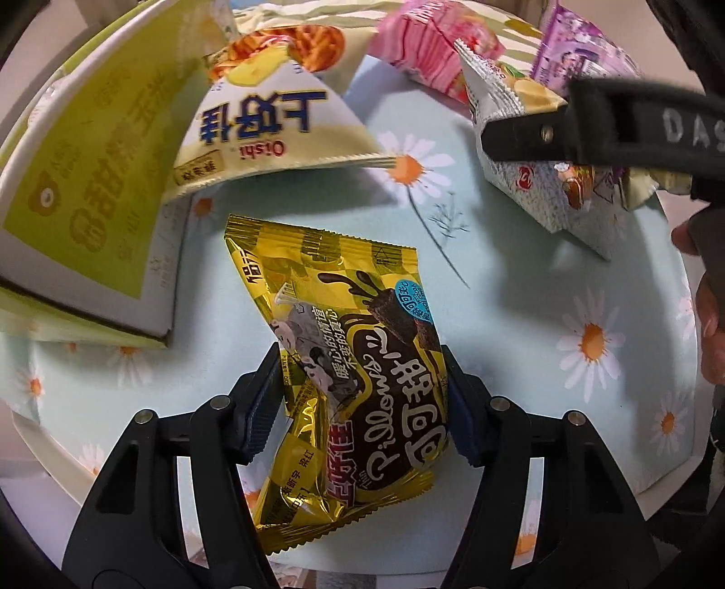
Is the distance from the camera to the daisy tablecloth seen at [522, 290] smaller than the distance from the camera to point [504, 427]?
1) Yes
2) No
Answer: 2
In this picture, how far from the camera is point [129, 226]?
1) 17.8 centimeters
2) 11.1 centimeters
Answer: 2
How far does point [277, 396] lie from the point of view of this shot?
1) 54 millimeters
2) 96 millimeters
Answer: 2
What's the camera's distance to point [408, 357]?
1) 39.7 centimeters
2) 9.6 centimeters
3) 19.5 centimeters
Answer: 2
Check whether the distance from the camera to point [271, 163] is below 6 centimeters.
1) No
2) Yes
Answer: 1
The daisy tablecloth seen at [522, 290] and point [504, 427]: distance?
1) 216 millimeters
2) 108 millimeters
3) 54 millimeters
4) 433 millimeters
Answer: 2
